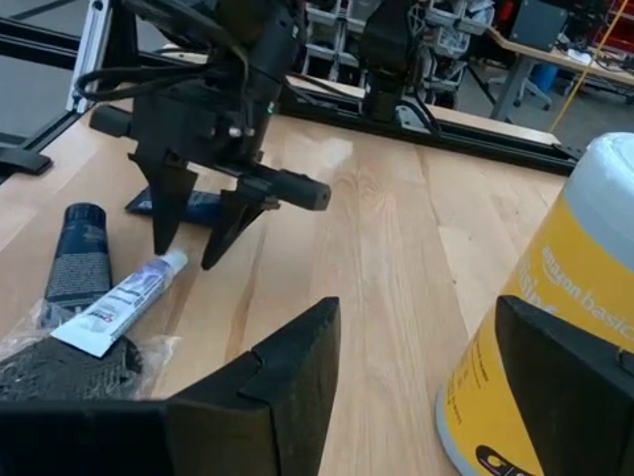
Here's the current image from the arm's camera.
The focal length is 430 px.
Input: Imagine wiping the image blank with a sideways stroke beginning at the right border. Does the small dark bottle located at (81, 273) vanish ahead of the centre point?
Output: No
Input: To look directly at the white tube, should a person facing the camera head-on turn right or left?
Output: Right
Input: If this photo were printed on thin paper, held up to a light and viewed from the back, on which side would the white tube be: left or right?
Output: Right
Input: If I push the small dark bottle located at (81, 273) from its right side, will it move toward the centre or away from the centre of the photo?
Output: Away from the centre
